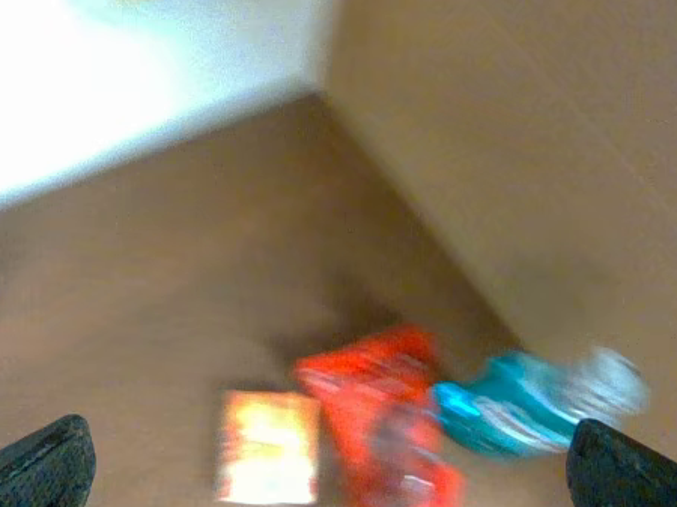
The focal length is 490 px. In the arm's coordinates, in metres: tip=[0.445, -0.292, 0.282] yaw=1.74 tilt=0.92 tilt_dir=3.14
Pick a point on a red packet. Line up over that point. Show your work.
Red packet: pixel (367, 379)
Going straight down, the gripper lands at: (244, 491)
Error right in the picture ≈ 0.095 m
Error up in the picture ≈ 0.084 m
Picture right, in the arm's axes = (cos(yaw), sin(yaw)) = (cos(1.74), sin(1.74)) = (-0.168, 0.986)
Picture up, in the arm's axes = (-sin(yaw), cos(yaw)) = (-0.986, -0.168)
Move = error right × picture right + error up × picture up = 0.095 × (-0.168, 0.986) + 0.084 × (-0.986, -0.168) = (-0.099, 0.080) m
Target = tip + move = (0.445, -0.292) + (-0.099, 0.080) = (0.346, -0.212) m
Distance to move = √((-0.099)² + 0.080²) = 0.127 m
Lined up before moving (within 0.02 m)? 0.127 ≥ 0.02, so no
